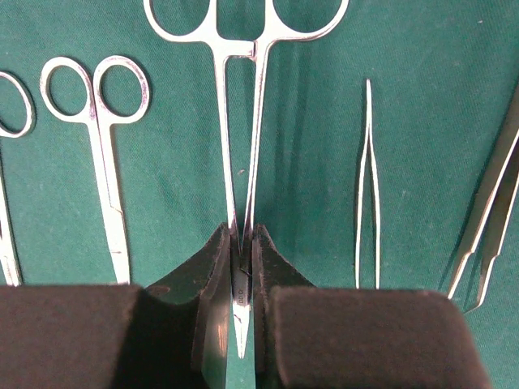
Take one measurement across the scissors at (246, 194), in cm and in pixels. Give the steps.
Real span ~ 14.7 cm
Endpoints: (246, 40), (246, 344)
Span in pixels = 344 - 40 = 304 px
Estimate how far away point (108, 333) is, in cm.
3.1
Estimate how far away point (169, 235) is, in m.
0.157
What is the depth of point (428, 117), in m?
0.118
